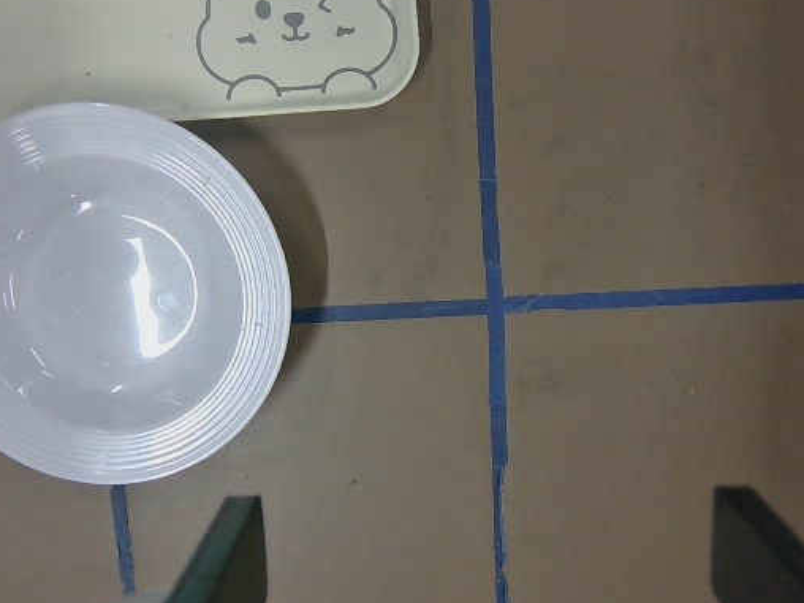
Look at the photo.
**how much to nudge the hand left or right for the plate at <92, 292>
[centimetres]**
Just about 22 cm to the left.

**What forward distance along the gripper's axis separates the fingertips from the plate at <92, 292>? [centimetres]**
Approx. 29 cm.

